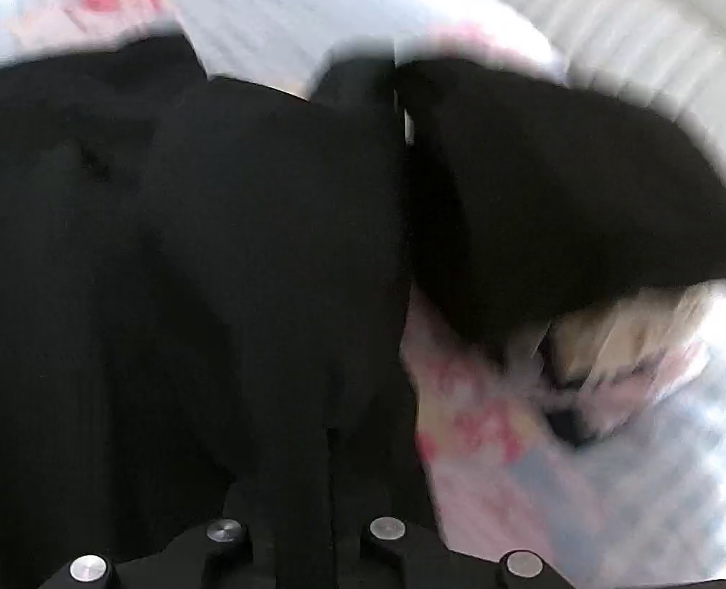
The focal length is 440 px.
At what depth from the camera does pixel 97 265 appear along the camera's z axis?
6.61 inches

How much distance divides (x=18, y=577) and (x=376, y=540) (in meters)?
0.133

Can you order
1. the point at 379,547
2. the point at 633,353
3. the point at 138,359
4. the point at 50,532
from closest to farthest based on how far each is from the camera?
the point at 379,547
the point at 50,532
the point at 138,359
the point at 633,353

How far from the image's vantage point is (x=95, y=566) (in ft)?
0.184

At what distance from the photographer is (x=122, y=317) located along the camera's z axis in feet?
0.524

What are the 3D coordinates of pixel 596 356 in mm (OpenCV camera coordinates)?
(132, 31, 223)

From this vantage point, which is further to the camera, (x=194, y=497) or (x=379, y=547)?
(x=194, y=497)

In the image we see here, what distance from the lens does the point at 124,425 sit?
0.139 meters

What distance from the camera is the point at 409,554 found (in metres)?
0.070

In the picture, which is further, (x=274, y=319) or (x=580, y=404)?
(x=580, y=404)

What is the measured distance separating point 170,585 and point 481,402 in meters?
0.229

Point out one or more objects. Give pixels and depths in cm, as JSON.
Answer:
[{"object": "black jacket", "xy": [24, 319], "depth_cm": 14.6}]

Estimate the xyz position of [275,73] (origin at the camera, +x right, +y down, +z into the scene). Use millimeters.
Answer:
(-80, -223, 399)

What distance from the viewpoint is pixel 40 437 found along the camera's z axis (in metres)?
0.126

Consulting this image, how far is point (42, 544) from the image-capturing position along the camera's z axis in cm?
10.7

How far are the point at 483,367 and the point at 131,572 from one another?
0.804ft

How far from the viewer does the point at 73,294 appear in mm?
158

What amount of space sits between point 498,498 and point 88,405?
0.693 ft
